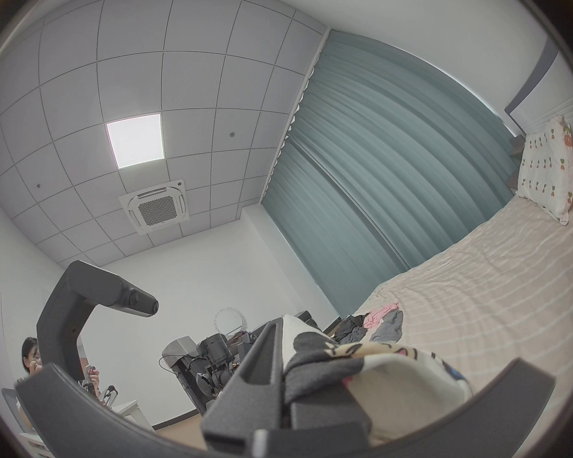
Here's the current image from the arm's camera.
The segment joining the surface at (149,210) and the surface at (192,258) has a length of 4.0 ft.
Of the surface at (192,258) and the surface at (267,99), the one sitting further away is the surface at (192,258).
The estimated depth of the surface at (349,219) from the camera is 7.0 ft.
